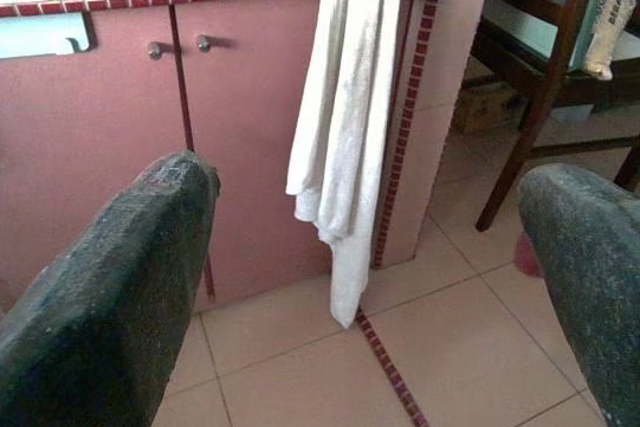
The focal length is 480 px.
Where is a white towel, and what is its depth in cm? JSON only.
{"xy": [348, 95], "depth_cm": 61.7}
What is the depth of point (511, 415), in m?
0.844
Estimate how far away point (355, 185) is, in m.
0.722
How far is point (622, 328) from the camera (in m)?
0.067
